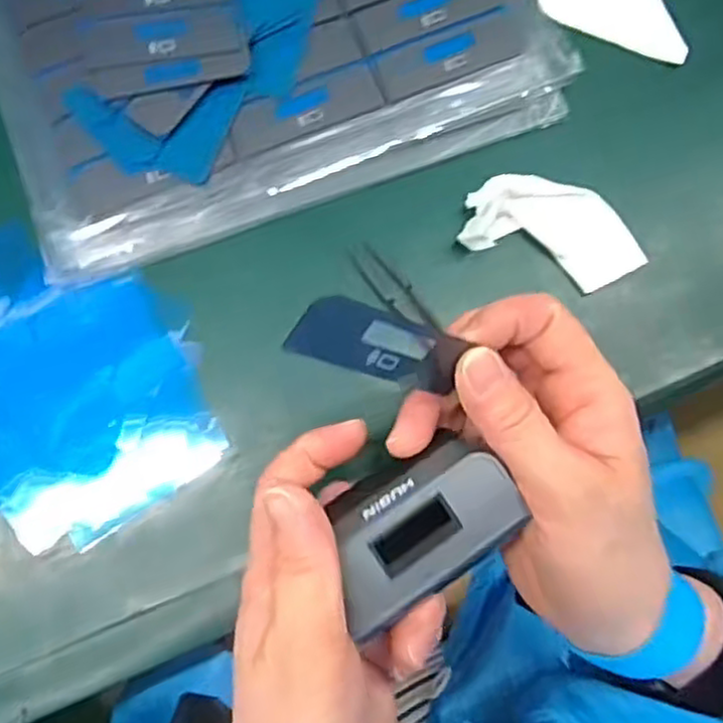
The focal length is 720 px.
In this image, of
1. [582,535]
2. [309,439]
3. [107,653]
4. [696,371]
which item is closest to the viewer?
[582,535]

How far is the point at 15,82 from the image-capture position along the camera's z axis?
0.332 metres

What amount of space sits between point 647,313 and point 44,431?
285 mm

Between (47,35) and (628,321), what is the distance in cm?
30.6

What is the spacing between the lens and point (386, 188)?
340 millimetres

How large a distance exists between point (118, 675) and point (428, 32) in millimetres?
322

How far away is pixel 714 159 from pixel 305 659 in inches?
12.58

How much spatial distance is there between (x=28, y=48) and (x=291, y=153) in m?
0.136

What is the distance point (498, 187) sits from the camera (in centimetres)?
33.2

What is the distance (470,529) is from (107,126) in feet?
0.784

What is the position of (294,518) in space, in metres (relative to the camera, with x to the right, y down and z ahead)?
(-0.021, 0.047, 0.226)

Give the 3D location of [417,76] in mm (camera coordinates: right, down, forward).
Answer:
(26, -138, 338)

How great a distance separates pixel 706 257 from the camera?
0.358m

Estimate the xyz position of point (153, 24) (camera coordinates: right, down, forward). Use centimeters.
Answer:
(-9.8, -15.9, 32.6)

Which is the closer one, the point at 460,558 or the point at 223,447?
the point at 460,558

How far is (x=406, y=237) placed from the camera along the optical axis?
1.114ft

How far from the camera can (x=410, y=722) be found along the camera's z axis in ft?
1.325

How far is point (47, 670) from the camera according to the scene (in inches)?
12.25

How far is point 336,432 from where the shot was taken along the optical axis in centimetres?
26.6

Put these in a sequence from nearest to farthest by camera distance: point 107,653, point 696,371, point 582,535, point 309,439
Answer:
point 582,535, point 309,439, point 107,653, point 696,371

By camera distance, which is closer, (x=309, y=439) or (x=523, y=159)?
(x=309, y=439)

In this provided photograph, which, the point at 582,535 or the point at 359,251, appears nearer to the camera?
the point at 582,535

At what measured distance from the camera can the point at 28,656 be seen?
31.2 cm
